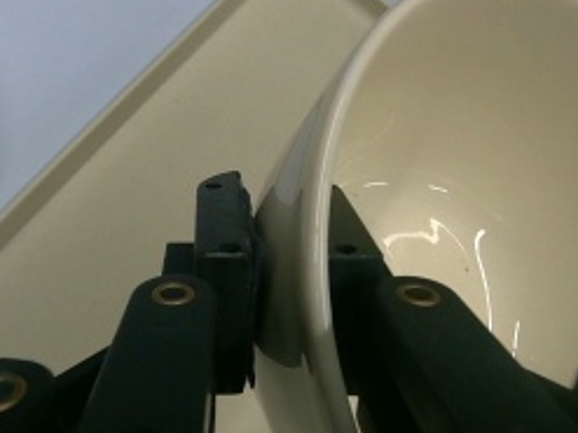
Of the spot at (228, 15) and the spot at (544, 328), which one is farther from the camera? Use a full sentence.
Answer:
Of the spot at (544, 328) and the spot at (228, 15), the one farther from the camera is the spot at (228, 15).
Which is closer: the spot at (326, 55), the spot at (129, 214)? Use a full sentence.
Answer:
Between the spot at (326, 55) and the spot at (129, 214), the one closer to the camera is the spot at (129, 214).
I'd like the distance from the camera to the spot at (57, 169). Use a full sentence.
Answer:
As far as I can tell, the spot at (57, 169) is 0.220 m from the camera.
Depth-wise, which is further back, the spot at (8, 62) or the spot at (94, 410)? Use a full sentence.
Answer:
Of the spot at (8, 62) and the spot at (94, 410), the one with the larger depth is the spot at (8, 62).
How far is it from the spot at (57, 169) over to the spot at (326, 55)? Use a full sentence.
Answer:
The distance separating the spot at (57, 169) and the spot at (326, 55) is roughly 0.168 m.
